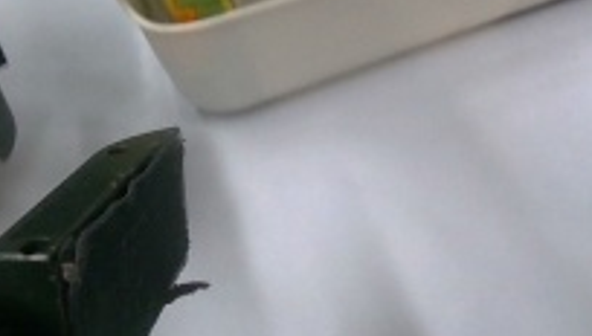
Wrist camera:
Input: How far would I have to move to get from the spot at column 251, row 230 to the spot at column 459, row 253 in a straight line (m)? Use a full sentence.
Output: Measured point to point, the spot at column 251, row 230 and the spot at column 459, row 253 are 0.069m apart.
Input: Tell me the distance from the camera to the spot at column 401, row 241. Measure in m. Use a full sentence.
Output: The distance from the camera to the spot at column 401, row 241 comes out to 0.198m.
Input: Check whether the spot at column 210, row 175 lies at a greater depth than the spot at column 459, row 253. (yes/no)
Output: yes
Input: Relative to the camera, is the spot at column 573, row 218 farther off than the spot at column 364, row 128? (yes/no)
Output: no
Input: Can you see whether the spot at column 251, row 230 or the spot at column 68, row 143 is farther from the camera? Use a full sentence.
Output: Out of the spot at column 251, row 230 and the spot at column 68, row 143, the one further from the camera is the spot at column 68, row 143.
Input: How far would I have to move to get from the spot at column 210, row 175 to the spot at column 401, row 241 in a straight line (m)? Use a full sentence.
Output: The segment joining the spot at column 210, row 175 and the spot at column 401, row 241 has a length of 0.076m.
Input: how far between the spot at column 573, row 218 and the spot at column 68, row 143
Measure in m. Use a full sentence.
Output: In the real scene, the spot at column 573, row 218 and the spot at column 68, row 143 are separated by 0.191m, point to point.
